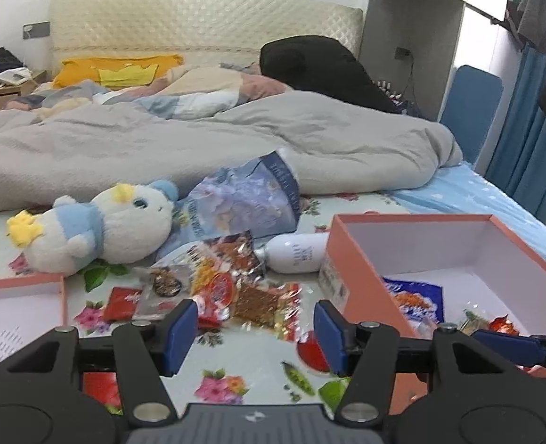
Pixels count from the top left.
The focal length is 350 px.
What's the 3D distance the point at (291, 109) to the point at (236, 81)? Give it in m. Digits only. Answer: 0.283
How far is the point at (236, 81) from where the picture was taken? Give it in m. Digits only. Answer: 1.109
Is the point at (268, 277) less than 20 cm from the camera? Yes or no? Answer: No
